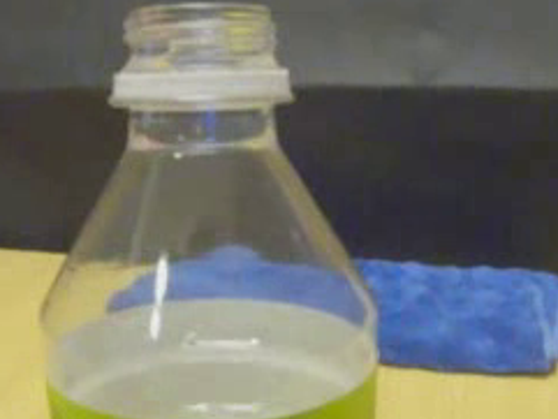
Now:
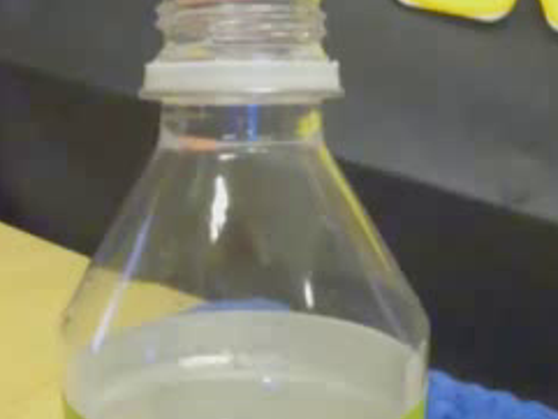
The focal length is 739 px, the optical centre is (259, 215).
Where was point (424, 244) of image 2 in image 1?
[355, 140]
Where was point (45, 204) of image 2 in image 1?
out of view
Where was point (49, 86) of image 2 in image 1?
out of view
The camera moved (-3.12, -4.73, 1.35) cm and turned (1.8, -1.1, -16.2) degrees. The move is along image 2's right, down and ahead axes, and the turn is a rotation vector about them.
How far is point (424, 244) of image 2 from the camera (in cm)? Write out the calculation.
Match in image 1: (355, 140)
Lens distortion: too large to triangulate
Depth ≈ 62.7 cm
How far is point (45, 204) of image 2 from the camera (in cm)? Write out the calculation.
Match in image 1: out of view, so can't triangulate
Depth ≈ 80.7 cm
